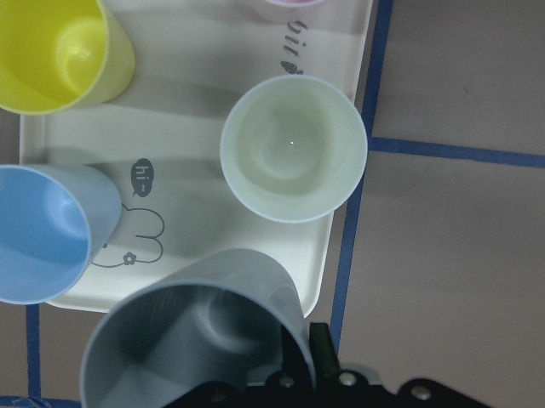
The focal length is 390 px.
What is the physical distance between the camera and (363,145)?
0.202 meters

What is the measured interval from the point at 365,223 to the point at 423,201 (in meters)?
0.046

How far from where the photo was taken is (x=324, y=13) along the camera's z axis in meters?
0.260

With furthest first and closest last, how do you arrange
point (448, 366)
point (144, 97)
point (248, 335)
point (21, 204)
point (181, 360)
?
point (448, 366), point (144, 97), point (21, 204), point (248, 335), point (181, 360)

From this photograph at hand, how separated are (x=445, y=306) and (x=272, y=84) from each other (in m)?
0.229

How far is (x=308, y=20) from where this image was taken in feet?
0.857

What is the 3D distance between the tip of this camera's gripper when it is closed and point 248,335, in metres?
0.065

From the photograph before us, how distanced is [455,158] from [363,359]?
6.82 inches

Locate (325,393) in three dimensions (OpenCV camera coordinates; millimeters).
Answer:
(14, 52, 109)

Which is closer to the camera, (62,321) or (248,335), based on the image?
(248,335)

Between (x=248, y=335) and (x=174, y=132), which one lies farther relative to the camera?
(x=174, y=132)

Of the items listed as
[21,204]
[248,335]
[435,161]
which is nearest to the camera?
[248,335]

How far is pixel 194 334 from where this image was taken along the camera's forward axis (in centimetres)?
20.6

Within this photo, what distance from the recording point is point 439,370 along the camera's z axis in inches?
12.79

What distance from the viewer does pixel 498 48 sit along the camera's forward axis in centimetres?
27.7

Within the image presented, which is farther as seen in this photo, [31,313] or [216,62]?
[31,313]

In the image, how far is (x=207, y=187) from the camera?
28.6cm

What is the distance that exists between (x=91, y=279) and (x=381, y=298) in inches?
8.77

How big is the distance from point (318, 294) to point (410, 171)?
0.376ft

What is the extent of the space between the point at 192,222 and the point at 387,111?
0.533 feet

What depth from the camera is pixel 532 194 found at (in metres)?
0.299

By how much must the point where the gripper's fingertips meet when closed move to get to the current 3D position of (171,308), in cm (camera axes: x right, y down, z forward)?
(-6.4, -0.6, 3.9)

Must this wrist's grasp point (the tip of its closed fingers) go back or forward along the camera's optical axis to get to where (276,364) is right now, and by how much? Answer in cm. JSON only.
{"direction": "forward", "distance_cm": 4.7}

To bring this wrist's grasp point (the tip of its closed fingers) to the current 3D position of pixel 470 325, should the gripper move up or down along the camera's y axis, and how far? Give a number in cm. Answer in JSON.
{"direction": "down", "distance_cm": 3.9}

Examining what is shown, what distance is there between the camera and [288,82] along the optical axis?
198mm

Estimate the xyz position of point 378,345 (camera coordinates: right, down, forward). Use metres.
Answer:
(0.083, 0.113, 0.318)

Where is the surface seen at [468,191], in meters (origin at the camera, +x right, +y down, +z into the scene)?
(0.145, -0.010, 0.296)
